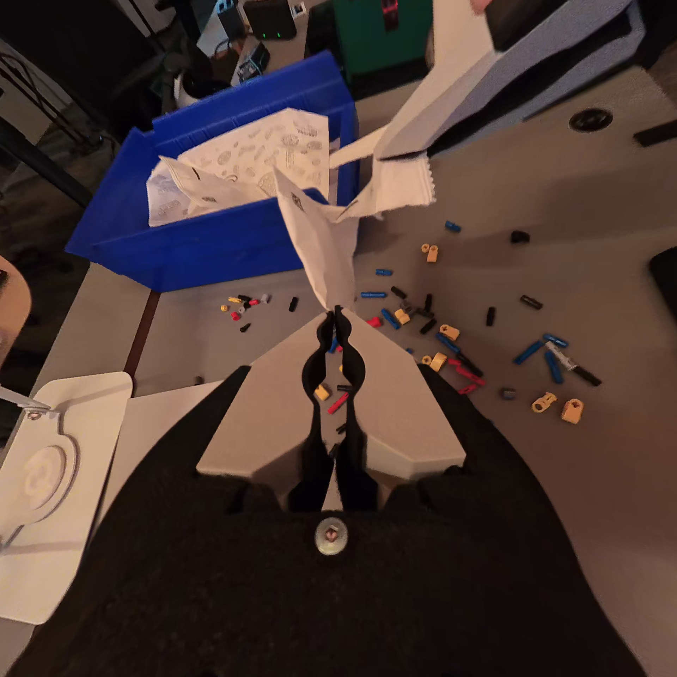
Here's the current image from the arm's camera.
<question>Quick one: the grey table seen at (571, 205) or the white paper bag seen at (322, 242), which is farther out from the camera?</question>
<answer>The grey table is further away.</answer>
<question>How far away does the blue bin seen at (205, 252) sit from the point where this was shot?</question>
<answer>I'd say 29.6 centimetres.</answer>
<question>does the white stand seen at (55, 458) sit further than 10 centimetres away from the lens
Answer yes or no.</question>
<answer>yes</answer>
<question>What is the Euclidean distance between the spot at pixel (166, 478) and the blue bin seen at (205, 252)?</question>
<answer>Around 28.1 centimetres, point to point.</answer>
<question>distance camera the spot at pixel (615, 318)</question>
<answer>About 21.1 centimetres.</answer>
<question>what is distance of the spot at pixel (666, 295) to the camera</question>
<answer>20.3 centimetres from the camera.</answer>
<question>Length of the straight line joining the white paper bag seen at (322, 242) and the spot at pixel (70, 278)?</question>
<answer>approx 236.5 centimetres</answer>
